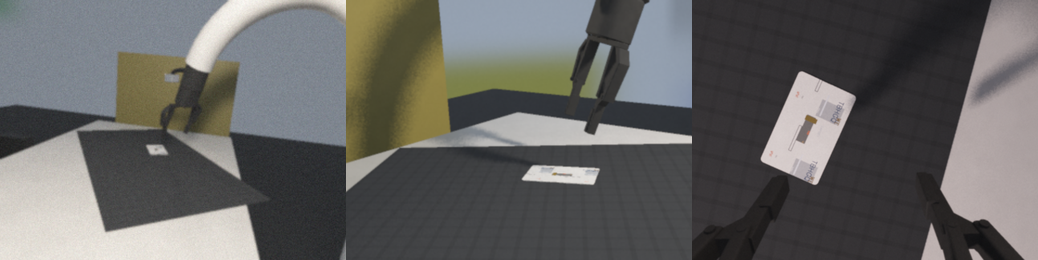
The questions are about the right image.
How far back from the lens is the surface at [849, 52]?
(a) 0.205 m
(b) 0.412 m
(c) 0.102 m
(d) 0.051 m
(a) 0.205 m
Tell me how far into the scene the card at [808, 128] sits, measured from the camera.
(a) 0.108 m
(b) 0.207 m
(b) 0.207 m
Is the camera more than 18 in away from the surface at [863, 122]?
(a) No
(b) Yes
(a) No
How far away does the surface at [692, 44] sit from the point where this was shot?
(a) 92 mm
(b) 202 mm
(b) 202 mm
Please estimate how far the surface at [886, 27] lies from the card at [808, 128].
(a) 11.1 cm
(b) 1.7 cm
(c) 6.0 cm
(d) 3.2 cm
(a) 11.1 cm
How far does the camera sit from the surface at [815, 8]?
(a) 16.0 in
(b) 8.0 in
(b) 8.0 in
